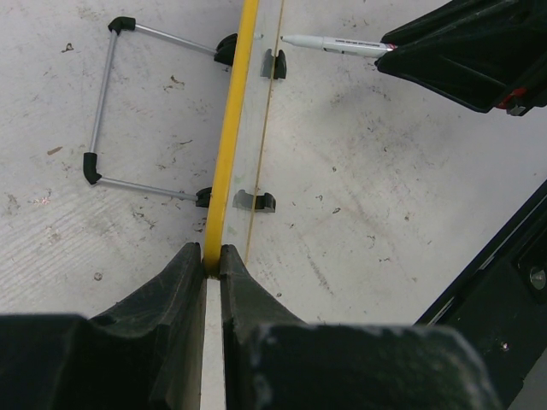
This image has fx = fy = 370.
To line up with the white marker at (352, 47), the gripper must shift right.
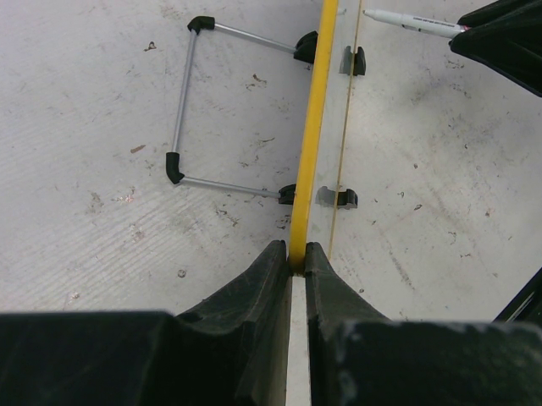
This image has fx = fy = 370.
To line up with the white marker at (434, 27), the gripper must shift right.
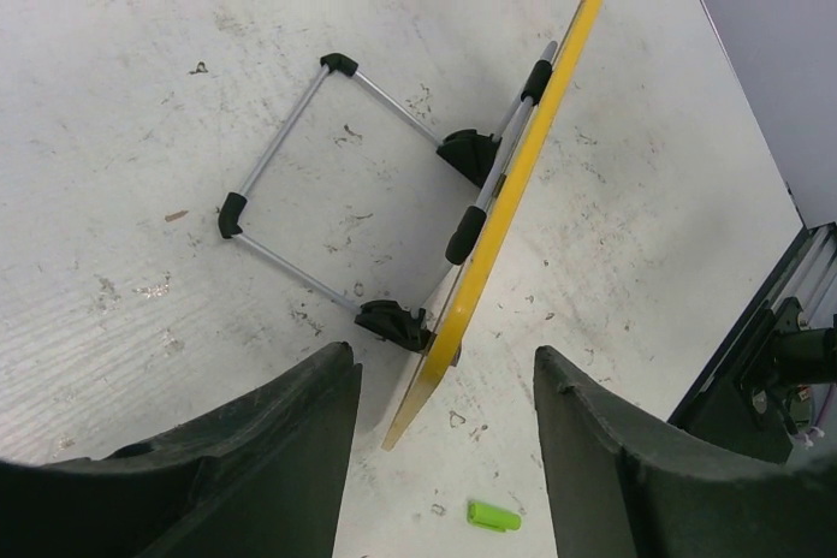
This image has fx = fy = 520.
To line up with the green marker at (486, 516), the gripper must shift right.
